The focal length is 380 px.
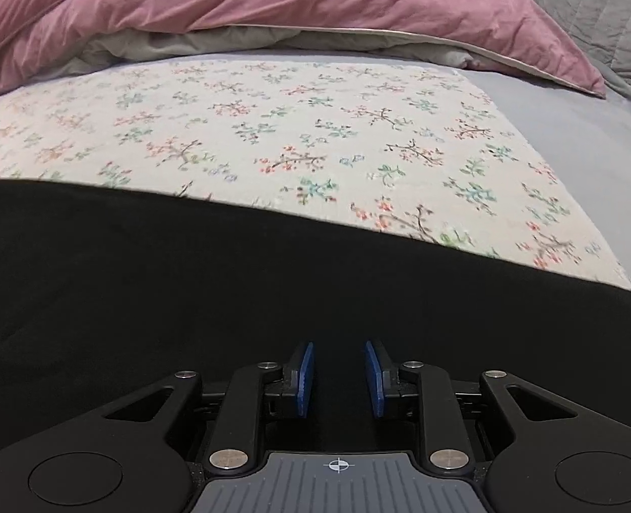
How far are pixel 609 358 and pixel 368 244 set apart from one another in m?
0.152

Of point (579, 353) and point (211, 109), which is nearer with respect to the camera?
point (579, 353)

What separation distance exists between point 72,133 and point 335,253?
1.133 ft

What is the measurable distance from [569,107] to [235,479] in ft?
2.282

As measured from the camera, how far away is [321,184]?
26.5cm

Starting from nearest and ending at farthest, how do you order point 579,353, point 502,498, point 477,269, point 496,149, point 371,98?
point 502,498
point 579,353
point 477,269
point 496,149
point 371,98

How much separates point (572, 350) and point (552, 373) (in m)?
0.022

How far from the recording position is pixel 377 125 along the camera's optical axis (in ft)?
1.165

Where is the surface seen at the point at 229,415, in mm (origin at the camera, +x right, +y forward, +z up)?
(-18, 71, -32)

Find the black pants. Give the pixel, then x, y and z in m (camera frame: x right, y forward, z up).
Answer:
(138, 293), at (-0.091, 0.176, -0.018)

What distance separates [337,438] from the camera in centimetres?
11.5

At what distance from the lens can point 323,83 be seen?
46.4cm

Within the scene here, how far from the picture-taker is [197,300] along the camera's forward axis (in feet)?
0.578

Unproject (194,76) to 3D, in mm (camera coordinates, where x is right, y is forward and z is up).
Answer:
(-180, 483, 260)

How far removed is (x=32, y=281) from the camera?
0.580 feet

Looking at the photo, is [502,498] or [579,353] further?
[579,353]

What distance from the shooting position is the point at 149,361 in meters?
0.149

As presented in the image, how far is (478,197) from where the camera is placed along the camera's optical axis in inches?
10.48
